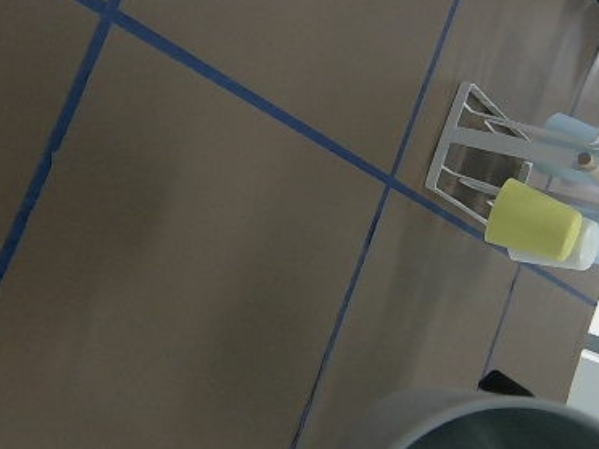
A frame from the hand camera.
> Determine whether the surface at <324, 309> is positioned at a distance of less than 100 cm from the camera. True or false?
true
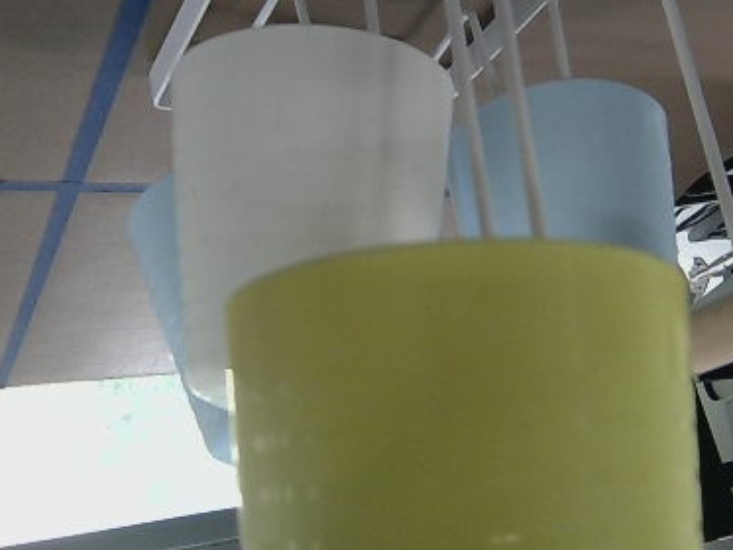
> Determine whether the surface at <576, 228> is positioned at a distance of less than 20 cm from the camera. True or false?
false
